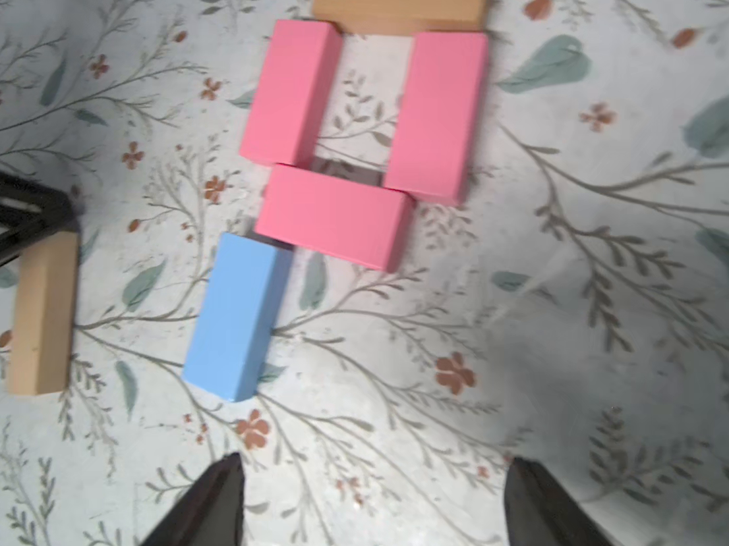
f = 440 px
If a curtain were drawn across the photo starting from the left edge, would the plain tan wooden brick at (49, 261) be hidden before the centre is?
Yes.

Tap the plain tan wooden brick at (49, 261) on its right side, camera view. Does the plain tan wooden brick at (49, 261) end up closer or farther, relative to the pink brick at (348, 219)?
Farther.

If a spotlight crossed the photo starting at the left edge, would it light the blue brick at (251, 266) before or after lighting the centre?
Before.

